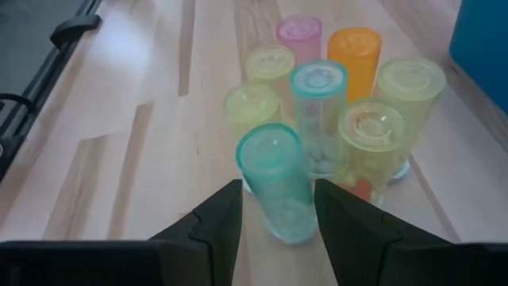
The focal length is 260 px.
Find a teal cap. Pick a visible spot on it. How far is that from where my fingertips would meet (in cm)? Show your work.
Where the fingertips would meet: at (280, 189), depth ≈ 10.9 cm
Teal cap: at (318, 76), depth ≈ 10.1 cm
Ahead = object depth - fingertip depth = 10.1 - 10.9 = -0.8 cm
Right of the fingertips ≈ 1.4 cm
Down from the fingertips ≈ -4.5 cm
Straight-line distance = √(ahead² + right² + down²) = √((-0.8)² + 1.4² + (-4.5)²) = 4.8 cm
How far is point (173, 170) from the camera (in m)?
0.163
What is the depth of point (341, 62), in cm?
10.9
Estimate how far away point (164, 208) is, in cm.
14.8
